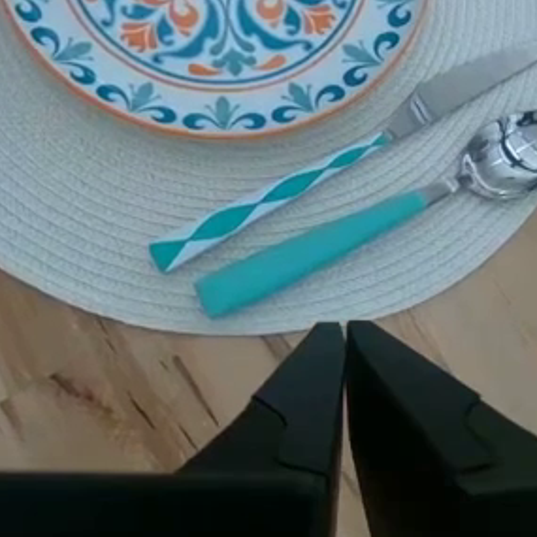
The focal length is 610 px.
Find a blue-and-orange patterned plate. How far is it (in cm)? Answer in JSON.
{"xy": [217, 12], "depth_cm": 28.4}
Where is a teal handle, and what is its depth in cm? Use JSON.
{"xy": [251, 277], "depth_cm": 25.6}
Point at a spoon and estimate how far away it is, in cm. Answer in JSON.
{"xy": [519, 151], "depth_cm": 27.7}
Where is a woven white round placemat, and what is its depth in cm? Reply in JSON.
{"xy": [49, 181], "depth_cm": 26.4}
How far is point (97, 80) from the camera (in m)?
0.262
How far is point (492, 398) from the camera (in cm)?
27.3
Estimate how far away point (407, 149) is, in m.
0.288
